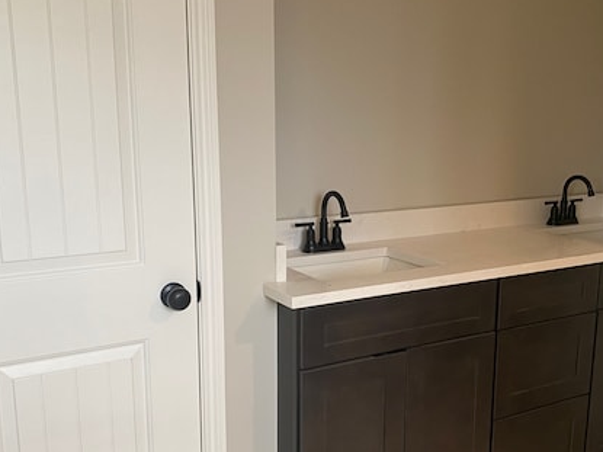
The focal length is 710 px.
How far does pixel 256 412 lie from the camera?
2.03 metres

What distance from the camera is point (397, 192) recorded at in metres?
2.66

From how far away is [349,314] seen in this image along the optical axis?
77.8 inches

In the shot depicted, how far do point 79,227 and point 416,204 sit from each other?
1.41m

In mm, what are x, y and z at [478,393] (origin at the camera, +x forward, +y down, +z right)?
(2266, 543, 576)

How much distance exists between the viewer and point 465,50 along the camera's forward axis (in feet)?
8.92

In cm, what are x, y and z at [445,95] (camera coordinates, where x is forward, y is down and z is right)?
(270, -49, 55)

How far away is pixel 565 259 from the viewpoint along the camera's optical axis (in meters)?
2.35

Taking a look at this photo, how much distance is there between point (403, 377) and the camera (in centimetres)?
211

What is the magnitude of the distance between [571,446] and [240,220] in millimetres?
1536

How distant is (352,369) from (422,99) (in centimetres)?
113

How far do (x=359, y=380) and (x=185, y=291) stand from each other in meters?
0.58

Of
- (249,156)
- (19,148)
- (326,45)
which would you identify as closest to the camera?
(19,148)

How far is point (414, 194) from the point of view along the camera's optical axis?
8.86 feet

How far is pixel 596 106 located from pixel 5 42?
97.7 inches

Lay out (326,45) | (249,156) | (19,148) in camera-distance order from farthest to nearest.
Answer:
(326,45)
(249,156)
(19,148)

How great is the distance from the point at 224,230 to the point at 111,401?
0.52 meters

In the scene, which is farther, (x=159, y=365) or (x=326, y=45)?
(x=326, y=45)

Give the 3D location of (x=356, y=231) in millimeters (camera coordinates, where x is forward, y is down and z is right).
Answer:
(2564, 22, 200)

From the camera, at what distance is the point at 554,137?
9.88 feet

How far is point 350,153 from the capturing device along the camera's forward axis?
2.52 meters

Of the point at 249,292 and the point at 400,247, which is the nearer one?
the point at 249,292

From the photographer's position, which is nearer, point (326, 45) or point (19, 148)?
point (19, 148)
